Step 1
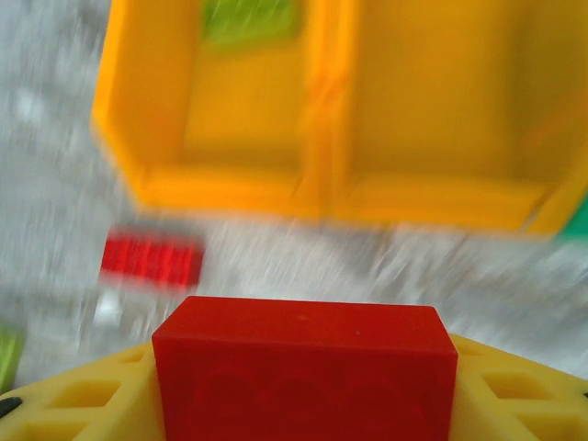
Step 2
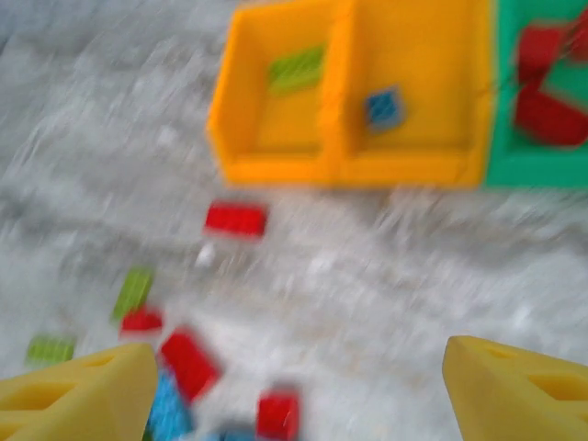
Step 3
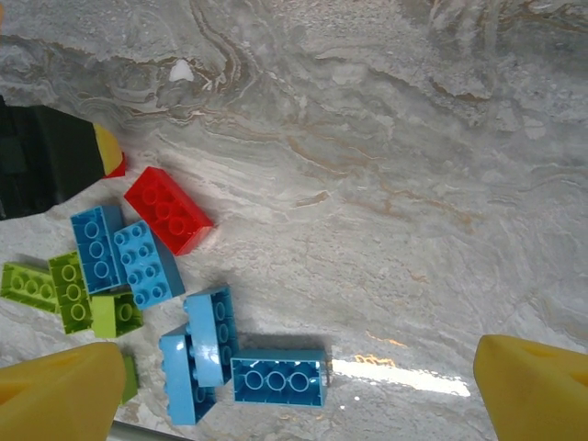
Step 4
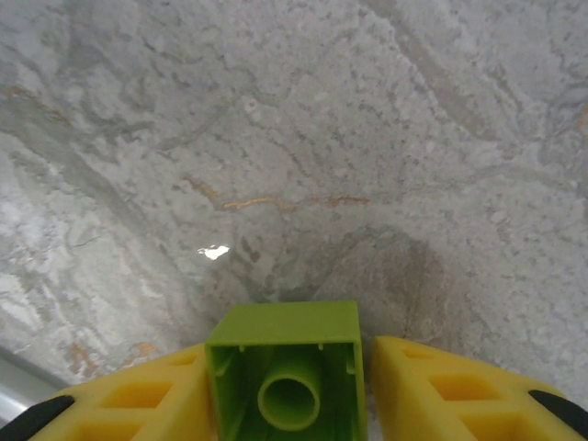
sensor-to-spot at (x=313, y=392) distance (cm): 7.4
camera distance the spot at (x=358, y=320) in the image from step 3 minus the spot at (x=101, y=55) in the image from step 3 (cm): -5.2
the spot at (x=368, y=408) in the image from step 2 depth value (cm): 29.8
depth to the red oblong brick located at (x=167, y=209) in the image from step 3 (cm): 26.6
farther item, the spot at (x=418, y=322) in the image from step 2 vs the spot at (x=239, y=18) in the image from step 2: spot at (x=239, y=18) in the image from step 2
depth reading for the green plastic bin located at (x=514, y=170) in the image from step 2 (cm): 27.1
